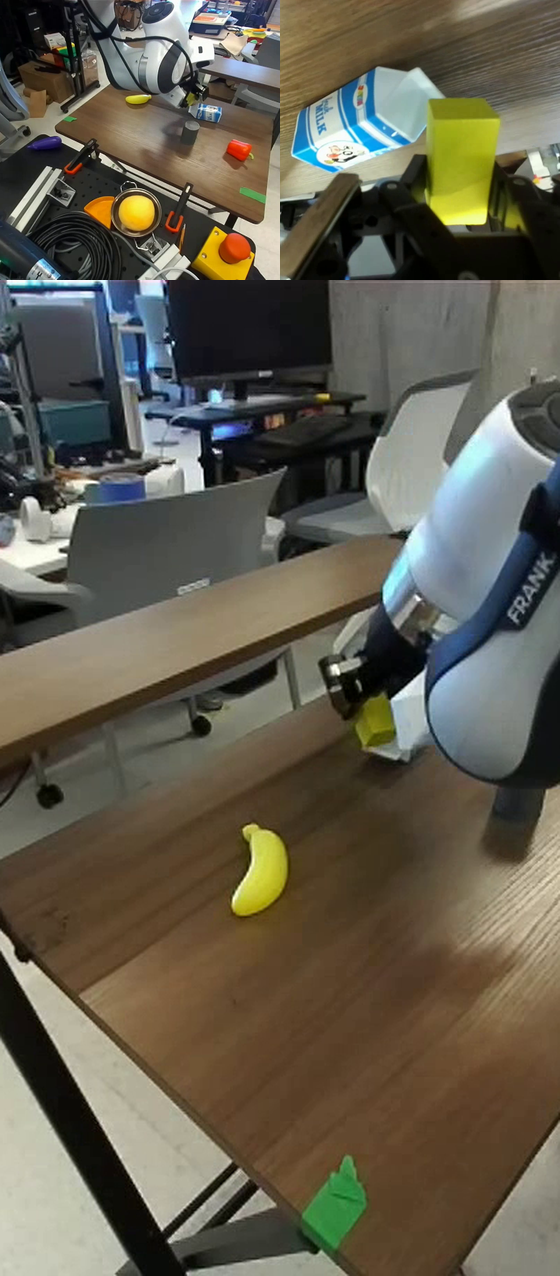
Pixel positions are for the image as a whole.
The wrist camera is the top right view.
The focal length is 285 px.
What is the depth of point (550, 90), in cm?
20.3
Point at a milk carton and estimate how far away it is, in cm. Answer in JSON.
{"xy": [354, 124], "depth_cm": 16.7}
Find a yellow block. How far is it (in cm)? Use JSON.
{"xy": [463, 155], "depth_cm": 13.5}
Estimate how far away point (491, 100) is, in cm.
21.2
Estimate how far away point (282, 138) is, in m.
0.254
